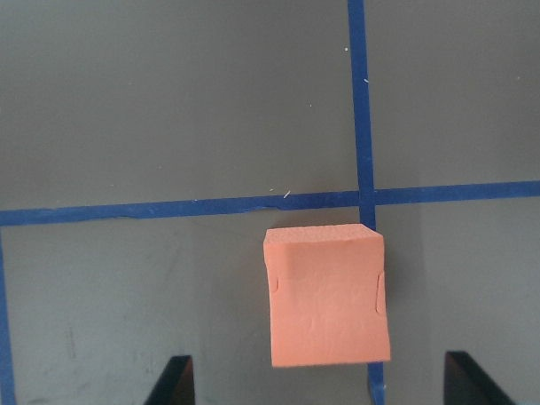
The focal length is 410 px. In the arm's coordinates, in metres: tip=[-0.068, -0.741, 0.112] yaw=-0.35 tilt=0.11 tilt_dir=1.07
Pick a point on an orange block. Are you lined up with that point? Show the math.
Orange block: pixel (325, 270)
Spot straight below the gripper: (309, 330)
Error right in the image ≈ 0.008 m
Error up in the image ≈ 0.031 m
Image right, in the arm's axes = (cos(yaw), sin(yaw)) = (cos(-0.35), sin(-0.35)) = (0.939, -0.343)
Image up, in the arm's axes = (-sin(yaw), cos(yaw)) = (0.343, 0.939)
Move = error right × image right + error up × image up = 0.008 × (0.939, -0.343) + 0.031 × (0.343, 0.939) = (0.018, 0.026) m
Goal = tip + move = (-0.068, -0.741) + (0.018, 0.026) = (-0.050, -0.715) m
Length of the move = √(0.018² + 0.026²) = 0.032 m
Lined up (within 0.02 m)? 0.032 ≥ 0.02, so no
